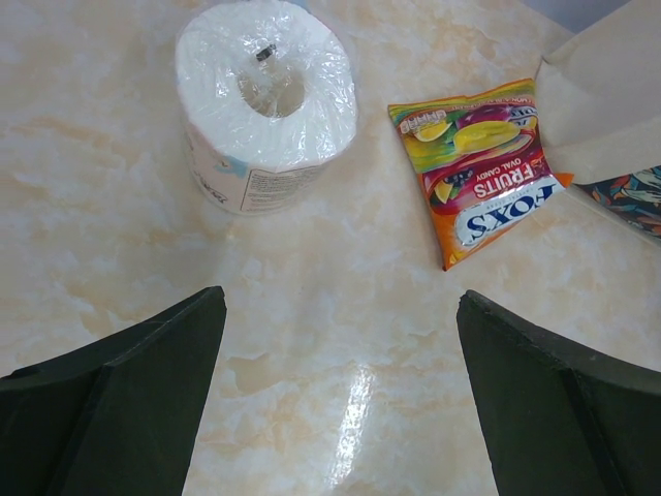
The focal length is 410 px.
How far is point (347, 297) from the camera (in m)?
0.34
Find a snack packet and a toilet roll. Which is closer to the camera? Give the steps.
Snack packet: at (473, 147), depth ≈ 33.9 cm
Toilet roll: at (264, 83), depth ≈ 22.5 cm
Depths: 22.5 < 33.9
Answer: toilet roll
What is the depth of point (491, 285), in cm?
38.2
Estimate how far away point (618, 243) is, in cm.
44.3
